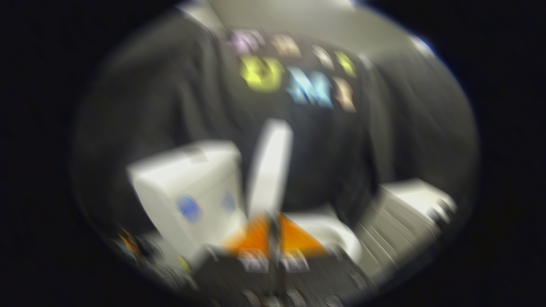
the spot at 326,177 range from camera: 112 cm
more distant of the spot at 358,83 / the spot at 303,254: The spot at 358,83
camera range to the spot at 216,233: 23 cm
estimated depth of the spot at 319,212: 114 cm
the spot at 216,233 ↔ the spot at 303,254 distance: 24 cm
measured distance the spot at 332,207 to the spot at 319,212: 17 cm
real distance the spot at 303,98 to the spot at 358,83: 73 cm
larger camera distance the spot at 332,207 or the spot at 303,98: The spot at 332,207
